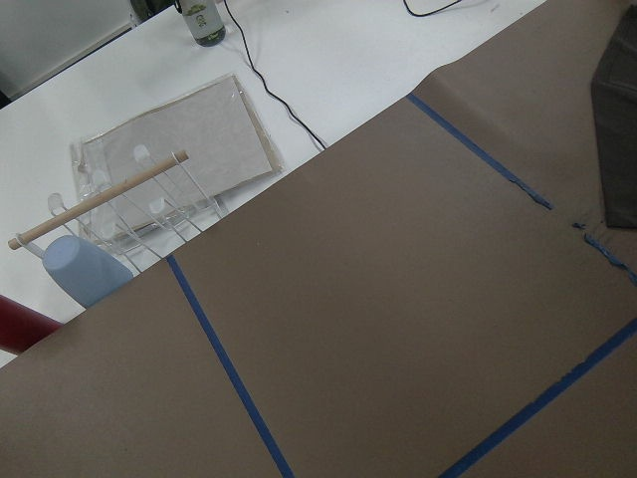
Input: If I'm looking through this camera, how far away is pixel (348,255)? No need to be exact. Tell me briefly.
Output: Along the camera's viewing axis, pixel (348,255) is 56 centimetres out.
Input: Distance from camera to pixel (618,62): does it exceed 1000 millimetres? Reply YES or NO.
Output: NO
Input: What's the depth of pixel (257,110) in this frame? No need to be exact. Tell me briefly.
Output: The range from the camera to pixel (257,110) is 85 centimetres.
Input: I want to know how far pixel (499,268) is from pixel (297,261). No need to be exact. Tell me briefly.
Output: From pixel (499,268) to pixel (297,261) it is 23 centimetres.
